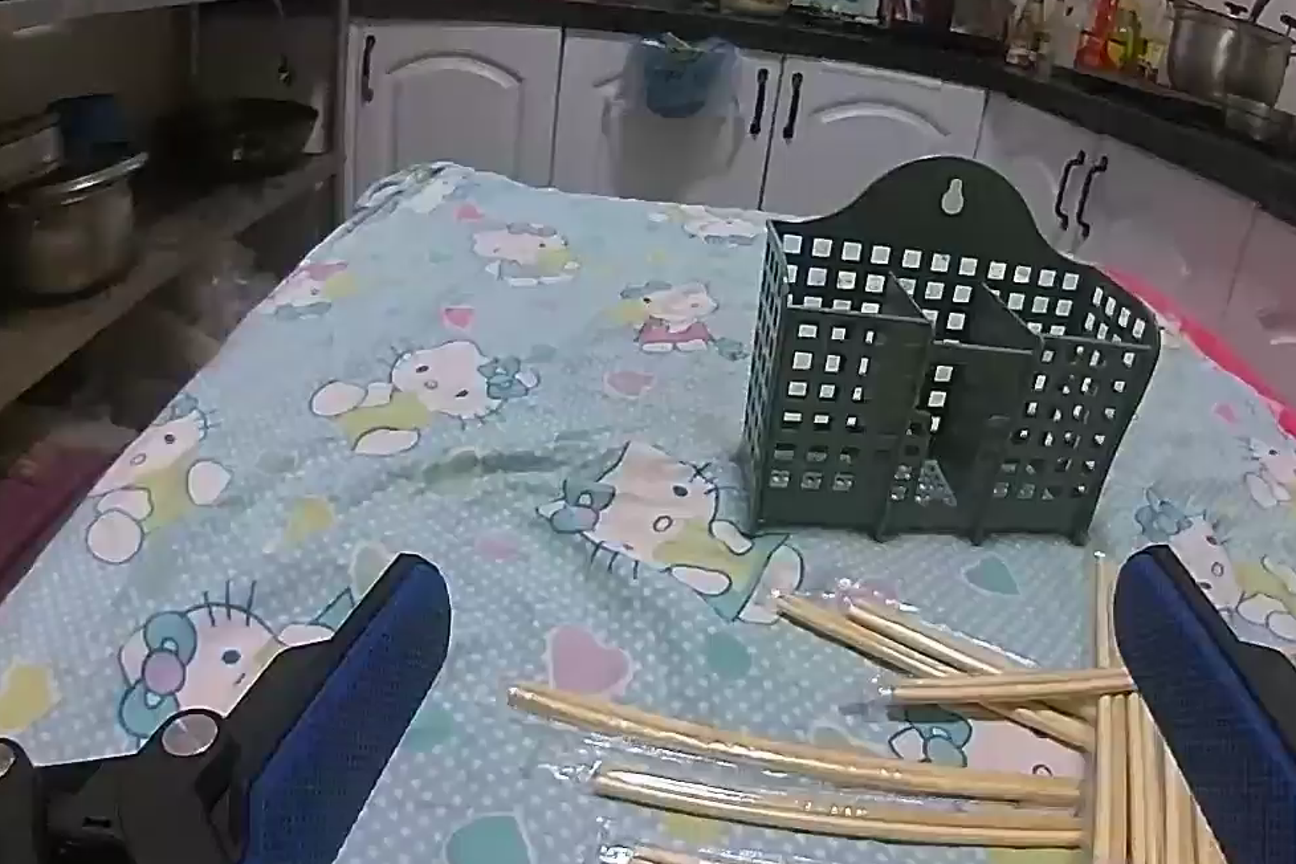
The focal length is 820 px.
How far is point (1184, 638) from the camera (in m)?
0.088
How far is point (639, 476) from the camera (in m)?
0.373
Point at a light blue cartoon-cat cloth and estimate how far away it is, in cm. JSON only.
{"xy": [494, 378], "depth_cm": 43.4}
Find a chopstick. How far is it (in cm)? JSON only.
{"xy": [1003, 826], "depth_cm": 22.0}
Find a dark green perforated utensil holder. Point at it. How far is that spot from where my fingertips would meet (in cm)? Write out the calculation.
Where the fingertips would meet: pixel (768, 559), depth ≈ 13.1 cm
Dark green perforated utensil holder: pixel (944, 371), depth ≈ 34.7 cm
Forward = object depth − fingertip depth = 34.7 − 13.1 = 21.6 cm
Right of the fingertips ≈ 7.5 cm
Down from the fingertips ≈ -2.4 cm
Distance = √(forward² + right² + down²) = √(21.6² + 7.5² + (-2.4)²) = 23.0 cm
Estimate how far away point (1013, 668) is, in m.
0.286
